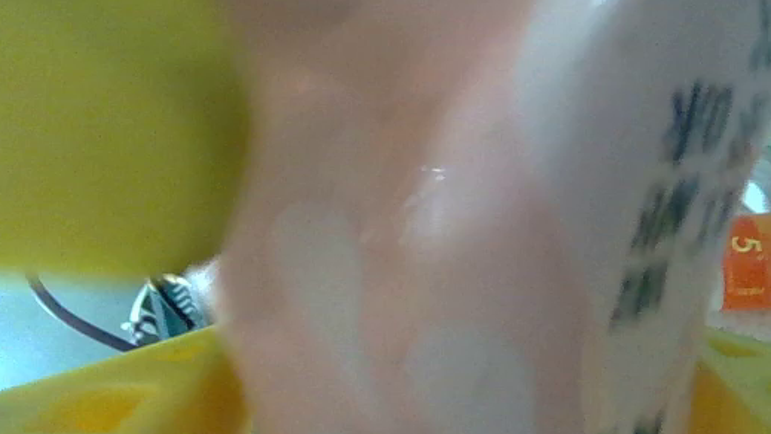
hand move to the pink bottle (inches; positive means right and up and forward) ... 0, 2, -1
